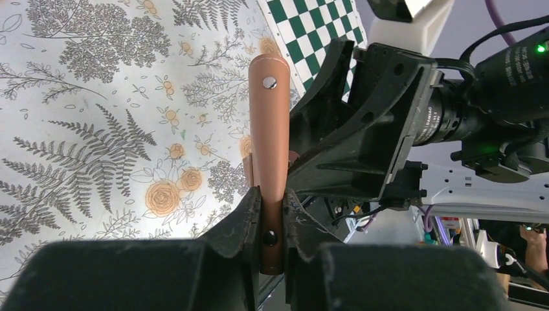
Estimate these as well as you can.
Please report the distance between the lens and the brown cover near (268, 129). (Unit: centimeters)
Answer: 13 centimeters from the camera.
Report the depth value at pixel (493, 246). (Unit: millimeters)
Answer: I'd say 1245 millimeters.
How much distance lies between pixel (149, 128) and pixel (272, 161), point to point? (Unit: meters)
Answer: They're about 0.24 meters apart.
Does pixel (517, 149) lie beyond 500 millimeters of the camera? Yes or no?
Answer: no
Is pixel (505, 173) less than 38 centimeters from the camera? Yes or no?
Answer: yes
